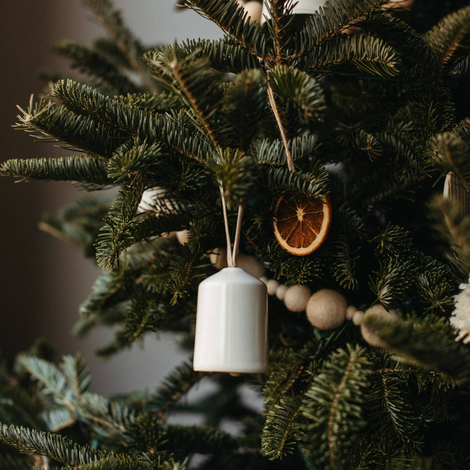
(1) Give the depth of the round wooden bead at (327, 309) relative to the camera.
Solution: 53.4cm
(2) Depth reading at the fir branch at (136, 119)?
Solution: 50.8cm
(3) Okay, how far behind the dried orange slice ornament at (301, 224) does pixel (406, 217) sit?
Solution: 12.5cm
